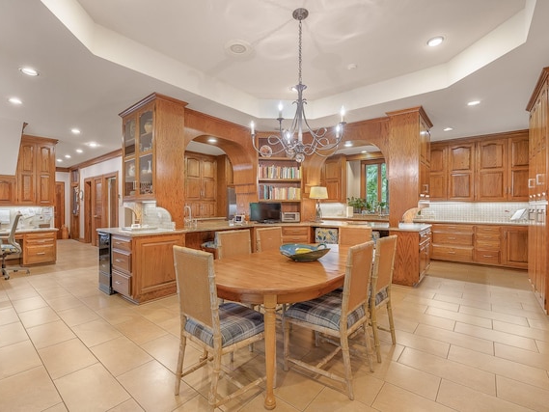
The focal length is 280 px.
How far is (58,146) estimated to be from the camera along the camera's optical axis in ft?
20.8

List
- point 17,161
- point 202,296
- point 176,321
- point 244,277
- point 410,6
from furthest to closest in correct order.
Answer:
point 17,161, point 176,321, point 410,6, point 244,277, point 202,296

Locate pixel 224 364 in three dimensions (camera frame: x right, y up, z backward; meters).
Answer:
(-0.40, -1.24, -2.15)

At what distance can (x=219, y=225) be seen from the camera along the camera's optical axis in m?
4.83

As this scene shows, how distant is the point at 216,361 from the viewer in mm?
1531

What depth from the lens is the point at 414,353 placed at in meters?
2.33

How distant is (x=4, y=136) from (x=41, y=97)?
1907 mm

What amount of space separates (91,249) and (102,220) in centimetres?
85

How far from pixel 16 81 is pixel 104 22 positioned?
1.58m

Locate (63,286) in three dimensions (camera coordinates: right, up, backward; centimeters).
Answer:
(-323, -122, -409)

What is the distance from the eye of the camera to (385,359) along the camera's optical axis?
2.24 m

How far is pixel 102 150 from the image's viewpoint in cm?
682

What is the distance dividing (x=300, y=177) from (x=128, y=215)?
173 inches

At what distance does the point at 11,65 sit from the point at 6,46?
1.39ft

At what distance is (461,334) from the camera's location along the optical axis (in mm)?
2702

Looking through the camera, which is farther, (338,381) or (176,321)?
(176,321)

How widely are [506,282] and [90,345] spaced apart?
5.70 metres

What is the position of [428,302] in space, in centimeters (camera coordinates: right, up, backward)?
(193, -121, -353)

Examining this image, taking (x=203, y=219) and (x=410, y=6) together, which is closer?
(x=410, y=6)

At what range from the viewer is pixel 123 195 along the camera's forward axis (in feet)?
14.0

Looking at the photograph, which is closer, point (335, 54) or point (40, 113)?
point (335, 54)

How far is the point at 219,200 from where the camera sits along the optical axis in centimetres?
765

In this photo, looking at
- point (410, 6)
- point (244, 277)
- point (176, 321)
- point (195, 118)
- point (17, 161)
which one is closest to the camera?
point (244, 277)
